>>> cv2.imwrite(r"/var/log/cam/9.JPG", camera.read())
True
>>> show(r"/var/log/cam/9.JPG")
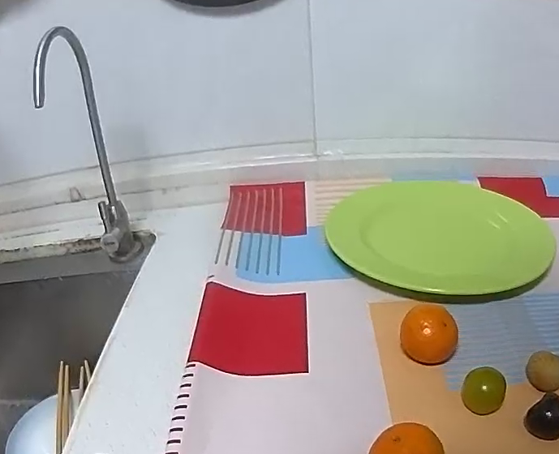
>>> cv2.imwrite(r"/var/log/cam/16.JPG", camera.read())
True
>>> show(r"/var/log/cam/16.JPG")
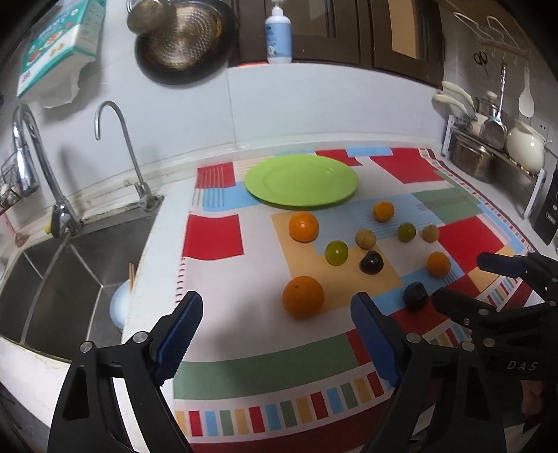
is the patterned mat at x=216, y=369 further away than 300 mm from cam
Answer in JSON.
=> {"answer": false}
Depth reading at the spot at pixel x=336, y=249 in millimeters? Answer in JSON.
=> {"answer_mm": 241}
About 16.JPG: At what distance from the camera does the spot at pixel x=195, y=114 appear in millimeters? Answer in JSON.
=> {"answer_mm": 402}
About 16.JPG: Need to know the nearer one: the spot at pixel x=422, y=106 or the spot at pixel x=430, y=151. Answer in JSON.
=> {"answer": "spot at pixel x=422, y=106"}
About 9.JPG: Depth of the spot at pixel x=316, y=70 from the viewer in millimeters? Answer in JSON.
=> {"answer_mm": 537}
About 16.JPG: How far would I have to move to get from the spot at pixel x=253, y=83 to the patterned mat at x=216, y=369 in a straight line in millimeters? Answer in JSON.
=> {"answer_mm": 511}
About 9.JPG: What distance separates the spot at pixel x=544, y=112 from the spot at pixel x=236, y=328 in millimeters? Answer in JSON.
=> {"answer_mm": 448}
